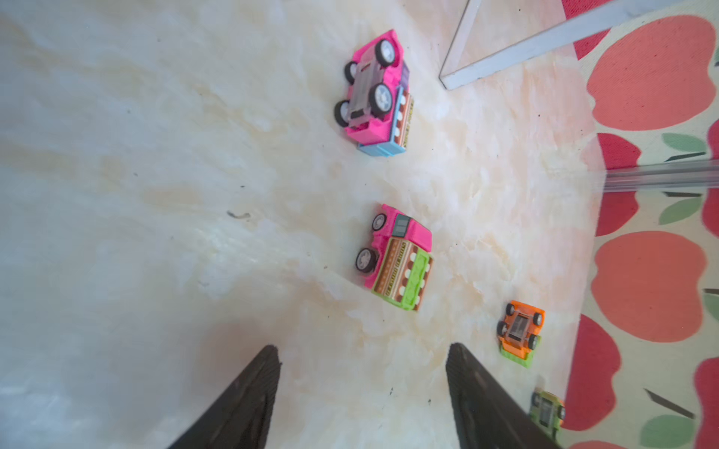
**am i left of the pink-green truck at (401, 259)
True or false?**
True

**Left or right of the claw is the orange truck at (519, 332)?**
right

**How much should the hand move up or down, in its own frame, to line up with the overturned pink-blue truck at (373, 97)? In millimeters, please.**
up: 82

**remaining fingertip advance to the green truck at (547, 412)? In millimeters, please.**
110

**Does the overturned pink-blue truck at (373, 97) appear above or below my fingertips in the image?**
Above

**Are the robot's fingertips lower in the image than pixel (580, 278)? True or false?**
True

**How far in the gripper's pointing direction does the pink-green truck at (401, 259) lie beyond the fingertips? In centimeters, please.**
4.3

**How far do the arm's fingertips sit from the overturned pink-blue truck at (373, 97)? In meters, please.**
0.105

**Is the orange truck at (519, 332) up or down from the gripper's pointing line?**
down

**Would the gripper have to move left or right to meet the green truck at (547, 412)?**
right

